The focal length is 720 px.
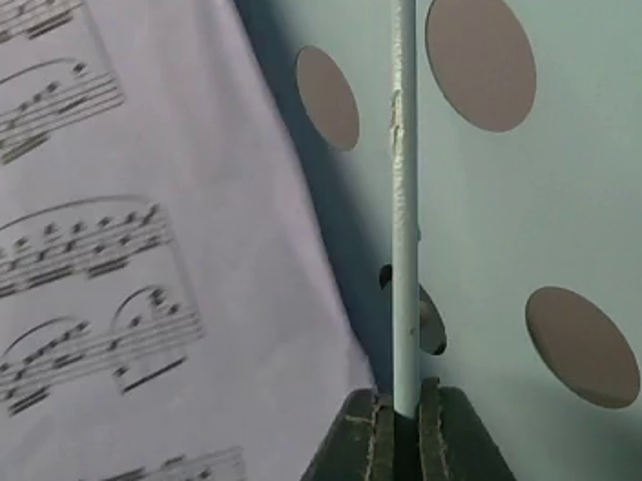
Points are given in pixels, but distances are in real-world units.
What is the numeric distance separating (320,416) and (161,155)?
0.058 metres

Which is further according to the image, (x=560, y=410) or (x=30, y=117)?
(x=30, y=117)

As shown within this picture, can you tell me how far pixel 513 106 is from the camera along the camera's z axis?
0.268 feet

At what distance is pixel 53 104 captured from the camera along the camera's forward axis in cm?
14.5

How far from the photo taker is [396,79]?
90mm

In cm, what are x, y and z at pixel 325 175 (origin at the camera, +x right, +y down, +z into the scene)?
(0.1, -1.2, 13.6)

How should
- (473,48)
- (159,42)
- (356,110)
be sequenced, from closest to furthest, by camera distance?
(473,48)
(356,110)
(159,42)

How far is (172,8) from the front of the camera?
13.7 cm

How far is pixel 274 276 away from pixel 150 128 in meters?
0.037

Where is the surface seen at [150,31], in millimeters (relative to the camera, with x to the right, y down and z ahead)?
(-32, -40, 138)

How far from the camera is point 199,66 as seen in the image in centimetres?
13.8

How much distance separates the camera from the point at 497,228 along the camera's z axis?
95 millimetres

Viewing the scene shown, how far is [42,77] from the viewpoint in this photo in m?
0.145

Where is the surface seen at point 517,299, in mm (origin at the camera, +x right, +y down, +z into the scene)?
(28, 8, 99)

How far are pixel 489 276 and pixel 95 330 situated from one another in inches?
3.52

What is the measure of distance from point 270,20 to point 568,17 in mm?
69

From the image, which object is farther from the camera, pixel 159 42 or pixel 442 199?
pixel 159 42

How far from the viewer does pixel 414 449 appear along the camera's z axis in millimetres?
82

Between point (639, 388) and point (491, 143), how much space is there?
0.117 ft

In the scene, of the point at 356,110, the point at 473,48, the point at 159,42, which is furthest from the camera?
the point at 159,42

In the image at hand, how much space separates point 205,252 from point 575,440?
7.6cm

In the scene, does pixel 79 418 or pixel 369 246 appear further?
pixel 79 418

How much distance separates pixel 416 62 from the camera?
0.293 ft
